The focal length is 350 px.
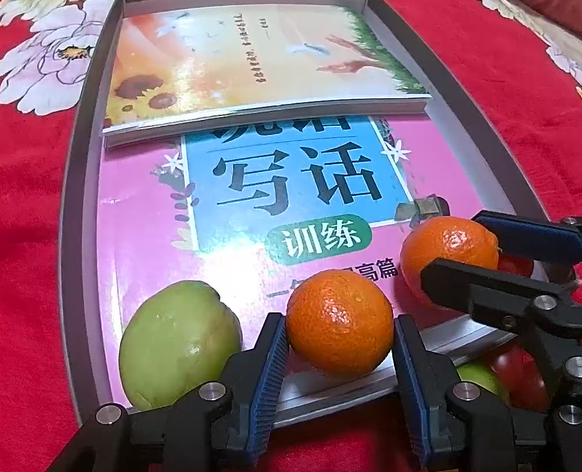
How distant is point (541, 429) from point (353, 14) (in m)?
0.322

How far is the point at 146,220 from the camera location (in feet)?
0.519

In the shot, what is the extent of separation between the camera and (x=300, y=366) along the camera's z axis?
0.133 metres

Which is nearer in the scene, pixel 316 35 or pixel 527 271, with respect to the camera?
pixel 527 271

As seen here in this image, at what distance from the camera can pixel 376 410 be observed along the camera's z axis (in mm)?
134

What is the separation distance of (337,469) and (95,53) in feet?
0.817

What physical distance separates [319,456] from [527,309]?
0.096 meters

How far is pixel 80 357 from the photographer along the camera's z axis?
0.345ft

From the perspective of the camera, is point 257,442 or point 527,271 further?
point 527,271

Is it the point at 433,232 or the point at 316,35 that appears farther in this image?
the point at 316,35

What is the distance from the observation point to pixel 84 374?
103 millimetres

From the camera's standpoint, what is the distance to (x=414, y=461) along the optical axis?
0.410 feet

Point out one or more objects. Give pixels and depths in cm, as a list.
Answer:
- pink book (258, 242): 16.0 cm
- green fruit (177, 343): 9.9 cm

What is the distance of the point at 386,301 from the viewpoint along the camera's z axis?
0.115 metres

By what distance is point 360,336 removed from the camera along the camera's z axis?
0.105m

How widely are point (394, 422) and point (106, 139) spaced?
196 mm

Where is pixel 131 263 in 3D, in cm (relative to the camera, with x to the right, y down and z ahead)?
(-7.2, 1.2, 14.8)

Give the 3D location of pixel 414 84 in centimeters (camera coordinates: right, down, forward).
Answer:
(8.3, -10.6, 22.0)
